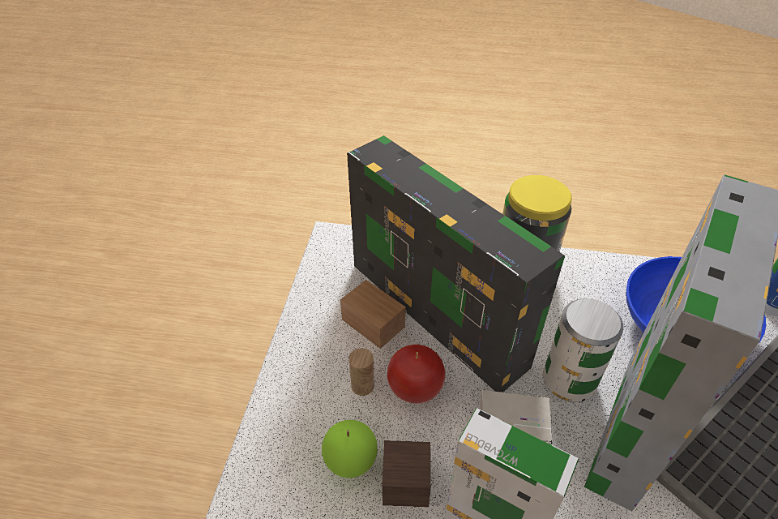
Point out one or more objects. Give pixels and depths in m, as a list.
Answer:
- box [450, 261]: 0.651 m

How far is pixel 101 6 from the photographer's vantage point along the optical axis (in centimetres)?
329.1

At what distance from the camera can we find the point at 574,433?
0.674m

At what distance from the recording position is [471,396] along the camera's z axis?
27.87 inches

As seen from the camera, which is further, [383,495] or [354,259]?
[354,259]

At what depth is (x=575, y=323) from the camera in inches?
24.88

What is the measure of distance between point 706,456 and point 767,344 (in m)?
0.223

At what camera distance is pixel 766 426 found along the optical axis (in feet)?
2.169

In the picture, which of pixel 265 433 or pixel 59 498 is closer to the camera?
pixel 265 433

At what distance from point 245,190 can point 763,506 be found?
1.850 m

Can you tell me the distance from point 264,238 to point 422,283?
51.31 inches

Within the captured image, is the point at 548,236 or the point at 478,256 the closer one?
the point at 478,256

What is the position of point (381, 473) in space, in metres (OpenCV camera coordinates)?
(-0.009, 0.236, 0.641)

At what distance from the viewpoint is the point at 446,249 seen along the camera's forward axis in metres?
0.646

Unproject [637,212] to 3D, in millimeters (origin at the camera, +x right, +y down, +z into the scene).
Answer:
(870, -166, 2033)

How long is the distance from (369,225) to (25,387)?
127.7 centimetres

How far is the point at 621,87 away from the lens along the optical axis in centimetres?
263.7

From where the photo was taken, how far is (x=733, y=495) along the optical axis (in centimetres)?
60.5
